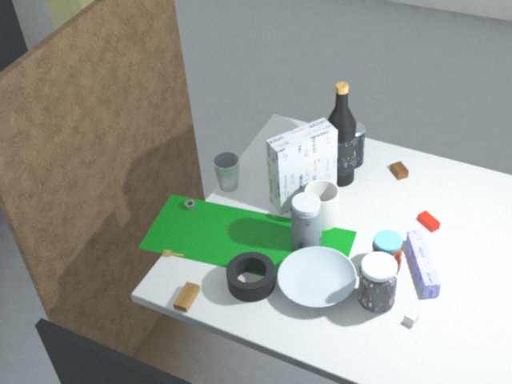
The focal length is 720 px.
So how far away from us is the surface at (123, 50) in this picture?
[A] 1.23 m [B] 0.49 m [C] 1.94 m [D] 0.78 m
[C] 1.94 m
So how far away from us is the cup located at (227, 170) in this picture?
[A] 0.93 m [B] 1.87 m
[B] 1.87 m
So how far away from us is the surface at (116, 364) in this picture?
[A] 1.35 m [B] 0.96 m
[A] 1.35 m
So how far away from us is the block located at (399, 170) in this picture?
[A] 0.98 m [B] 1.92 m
[B] 1.92 m
